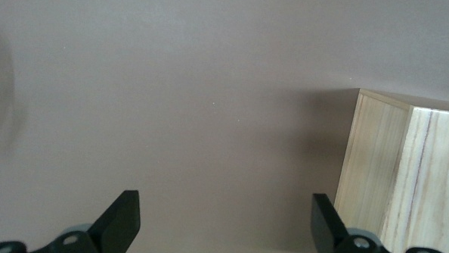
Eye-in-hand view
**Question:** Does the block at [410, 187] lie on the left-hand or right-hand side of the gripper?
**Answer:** Pretty sure it's right.

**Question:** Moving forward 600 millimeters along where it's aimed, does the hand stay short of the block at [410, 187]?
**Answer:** no

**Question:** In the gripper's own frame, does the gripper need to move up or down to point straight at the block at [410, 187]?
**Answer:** Move down.

